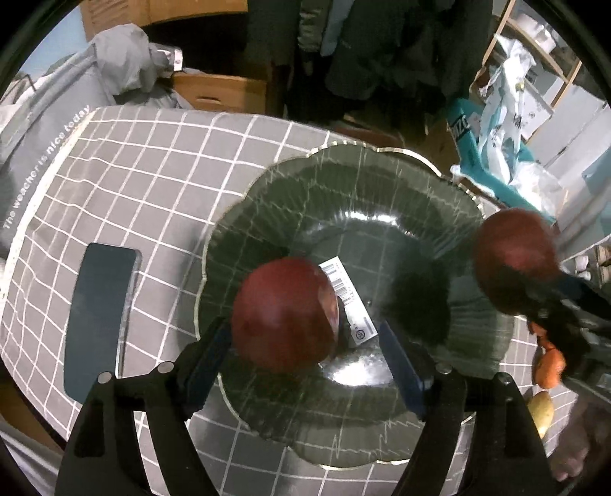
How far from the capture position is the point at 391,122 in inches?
25.21

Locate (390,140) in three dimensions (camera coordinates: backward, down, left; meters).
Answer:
(-0.578, -0.333, -0.247)

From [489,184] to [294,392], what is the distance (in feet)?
1.53

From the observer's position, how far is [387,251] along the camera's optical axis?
202 mm

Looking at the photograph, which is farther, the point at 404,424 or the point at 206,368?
the point at 404,424

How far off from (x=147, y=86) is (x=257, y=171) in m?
0.54

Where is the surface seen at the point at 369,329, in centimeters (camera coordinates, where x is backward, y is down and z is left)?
(-18.1, 5.9, -5.4)

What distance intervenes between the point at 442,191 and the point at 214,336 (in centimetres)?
20.1

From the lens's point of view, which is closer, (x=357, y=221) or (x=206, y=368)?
(x=206, y=368)

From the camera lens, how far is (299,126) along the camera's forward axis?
22.0cm

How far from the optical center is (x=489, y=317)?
17.9cm

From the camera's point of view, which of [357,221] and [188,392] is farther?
[357,221]

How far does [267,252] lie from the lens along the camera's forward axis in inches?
7.42

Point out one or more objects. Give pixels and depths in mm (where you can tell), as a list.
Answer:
- dark green scalloped glass plate [382, 198]
- barcode label [347, 298]: 187 mm
- red apple [284, 314]
- dark phone [101, 316]

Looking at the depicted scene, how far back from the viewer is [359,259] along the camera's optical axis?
0.655ft

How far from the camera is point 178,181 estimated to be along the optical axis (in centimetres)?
20.2

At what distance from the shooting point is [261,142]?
21.3 cm

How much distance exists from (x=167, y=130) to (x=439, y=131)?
1.774 feet
